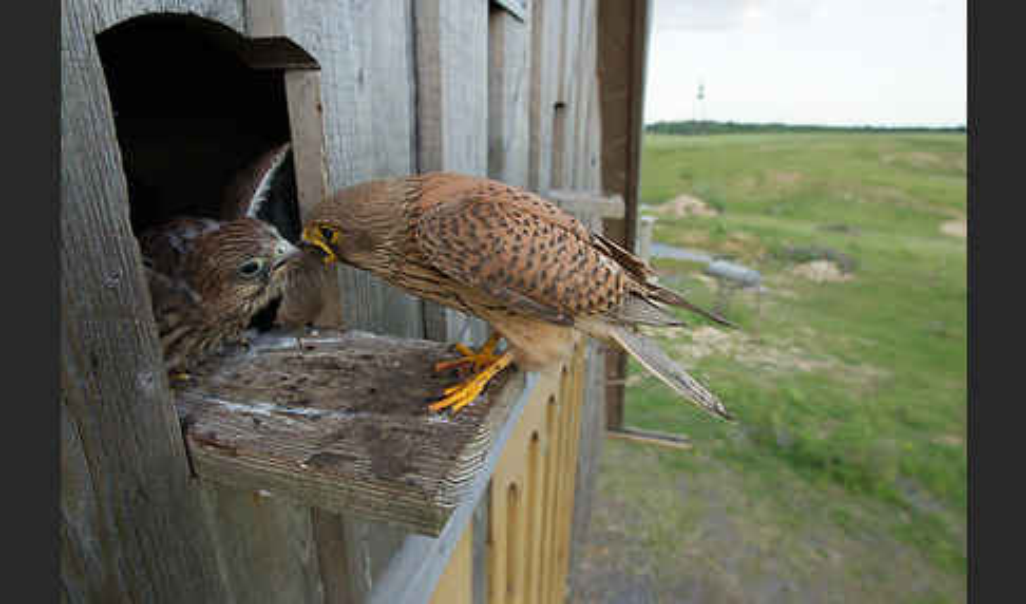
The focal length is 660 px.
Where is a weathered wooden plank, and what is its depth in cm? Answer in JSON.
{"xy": [340, 425], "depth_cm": 40.6}
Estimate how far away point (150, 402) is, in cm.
37.3
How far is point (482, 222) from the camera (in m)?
0.52
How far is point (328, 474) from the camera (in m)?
0.37
